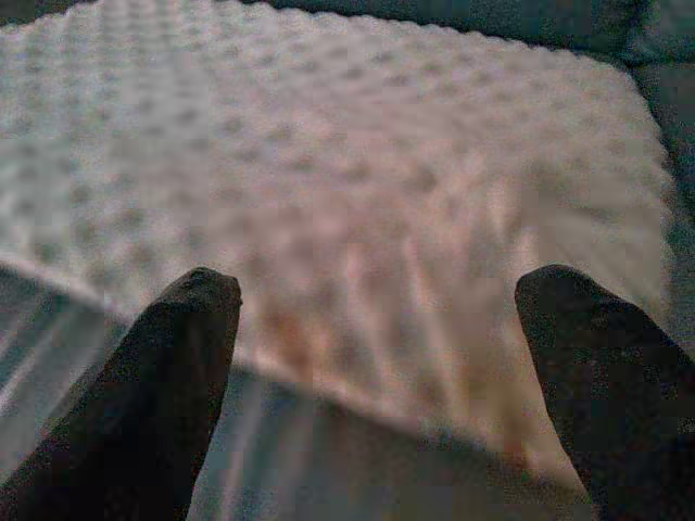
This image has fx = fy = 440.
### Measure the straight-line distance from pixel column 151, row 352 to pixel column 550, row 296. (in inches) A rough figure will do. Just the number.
3

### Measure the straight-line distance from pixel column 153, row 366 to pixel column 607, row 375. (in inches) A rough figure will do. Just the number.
3

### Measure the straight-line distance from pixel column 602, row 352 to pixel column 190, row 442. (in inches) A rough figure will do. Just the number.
3

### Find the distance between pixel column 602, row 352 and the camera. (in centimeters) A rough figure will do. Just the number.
7

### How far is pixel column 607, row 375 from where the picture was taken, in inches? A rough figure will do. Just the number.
3

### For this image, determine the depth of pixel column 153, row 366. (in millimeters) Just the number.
61

